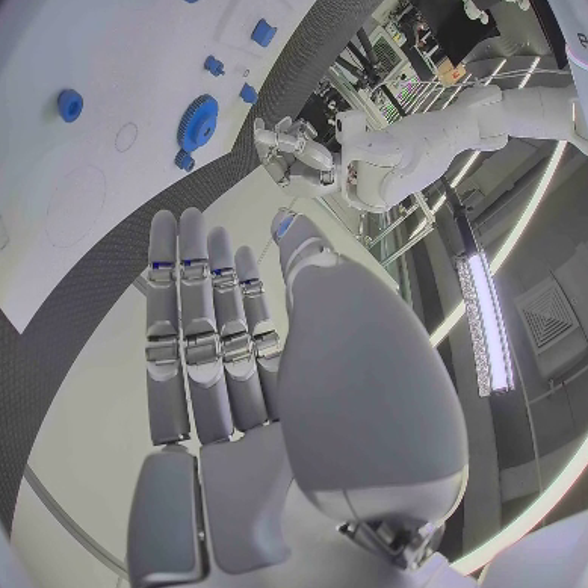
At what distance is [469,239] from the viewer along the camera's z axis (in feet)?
1.77

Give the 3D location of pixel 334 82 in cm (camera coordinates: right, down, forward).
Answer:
(23.8, -105.5, 100.2)

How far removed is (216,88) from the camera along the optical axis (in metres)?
0.19

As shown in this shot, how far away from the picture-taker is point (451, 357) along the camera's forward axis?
2.08 m

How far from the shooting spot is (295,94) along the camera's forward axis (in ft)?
1.50

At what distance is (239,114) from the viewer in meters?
0.29

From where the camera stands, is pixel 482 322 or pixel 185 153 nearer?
pixel 185 153

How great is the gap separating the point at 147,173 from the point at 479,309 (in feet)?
2.69

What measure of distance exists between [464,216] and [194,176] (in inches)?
32.54

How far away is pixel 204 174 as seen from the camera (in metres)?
0.35

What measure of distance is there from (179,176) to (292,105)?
1.395 ft

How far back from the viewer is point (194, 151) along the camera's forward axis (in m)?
0.25

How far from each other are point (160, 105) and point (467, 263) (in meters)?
0.81

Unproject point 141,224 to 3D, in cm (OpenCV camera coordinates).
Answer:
(-22.1, -8.1, 24.4)

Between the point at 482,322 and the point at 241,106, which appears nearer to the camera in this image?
the point at 241,106

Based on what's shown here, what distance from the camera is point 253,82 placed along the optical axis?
252mm

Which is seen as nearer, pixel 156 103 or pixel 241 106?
pixel 156 103
